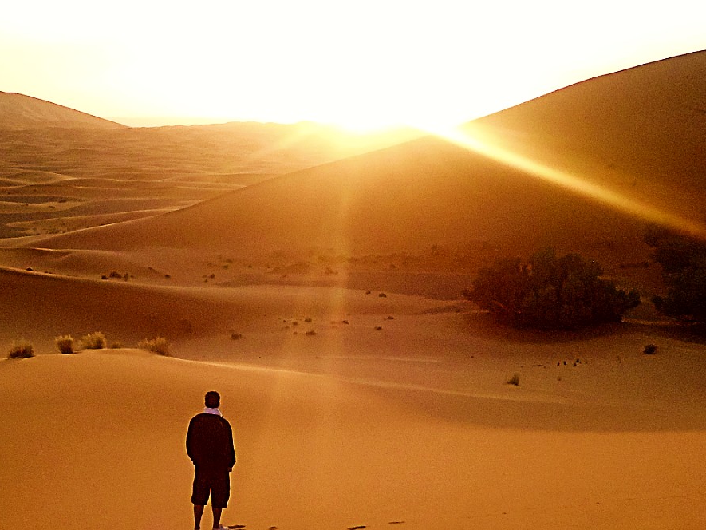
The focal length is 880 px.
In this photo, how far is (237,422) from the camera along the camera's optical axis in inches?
558

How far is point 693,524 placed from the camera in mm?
8152

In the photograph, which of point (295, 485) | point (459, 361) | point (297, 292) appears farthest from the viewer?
point (297, 292)

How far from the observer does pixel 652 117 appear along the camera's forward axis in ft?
198

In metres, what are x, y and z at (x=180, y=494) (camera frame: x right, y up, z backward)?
(-2.05, -2.73, -10.23)

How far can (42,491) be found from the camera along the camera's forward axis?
10.1 meters

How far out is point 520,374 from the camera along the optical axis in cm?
2169

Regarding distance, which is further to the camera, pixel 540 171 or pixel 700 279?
pixel 540 171

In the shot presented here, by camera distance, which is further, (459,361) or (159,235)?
(159,235)

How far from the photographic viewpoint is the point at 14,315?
31.3 meters

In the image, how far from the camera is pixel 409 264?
4554 cm

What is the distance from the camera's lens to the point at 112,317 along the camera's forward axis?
105 ft

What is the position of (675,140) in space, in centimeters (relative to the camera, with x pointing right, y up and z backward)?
(1928, 738, -5611)

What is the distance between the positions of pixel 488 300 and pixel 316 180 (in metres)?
30.9

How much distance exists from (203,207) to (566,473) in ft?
164

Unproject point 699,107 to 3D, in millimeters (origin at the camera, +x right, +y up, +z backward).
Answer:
(22501, 10210, -61214)

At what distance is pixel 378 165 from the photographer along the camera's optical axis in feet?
195

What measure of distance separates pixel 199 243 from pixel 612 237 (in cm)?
2367

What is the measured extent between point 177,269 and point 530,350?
79.9 feet

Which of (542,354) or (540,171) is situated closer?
(542,354)

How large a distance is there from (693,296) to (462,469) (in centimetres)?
1875

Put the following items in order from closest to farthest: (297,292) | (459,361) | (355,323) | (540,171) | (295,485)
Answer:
(295,485) → (459,361) → (355,323) → (297,292) → (540,171)

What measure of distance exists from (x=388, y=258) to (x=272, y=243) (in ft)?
29.1
